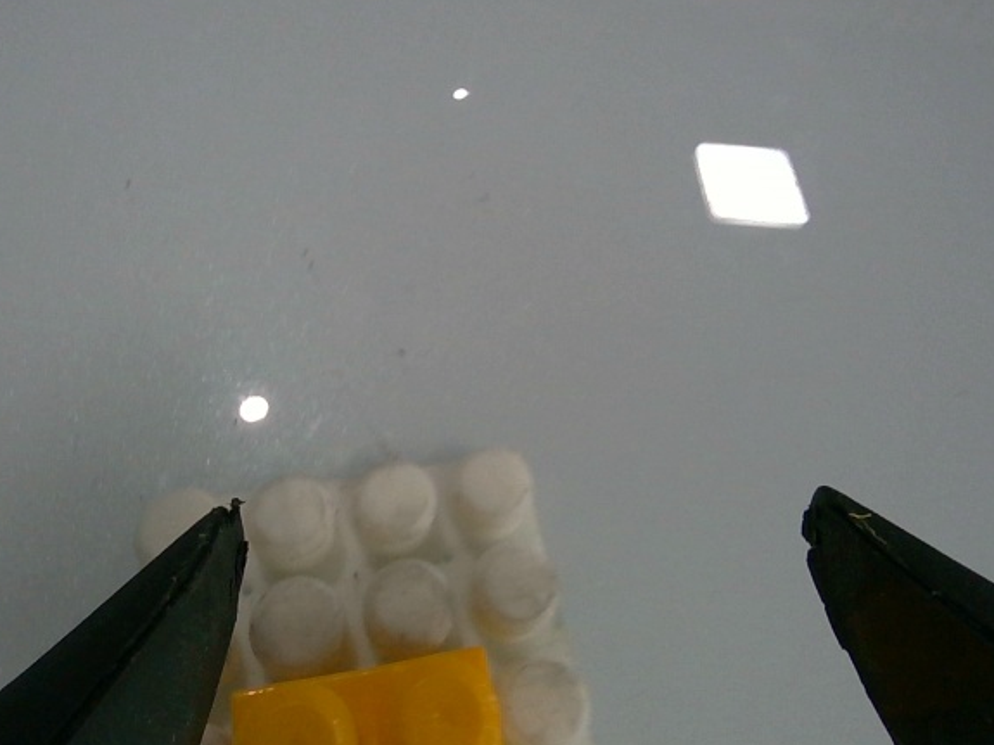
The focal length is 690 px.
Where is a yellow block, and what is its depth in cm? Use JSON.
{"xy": [431, 704], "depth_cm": 15.1}
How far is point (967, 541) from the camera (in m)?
0.250
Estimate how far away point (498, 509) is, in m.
0.218
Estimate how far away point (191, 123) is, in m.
0.336
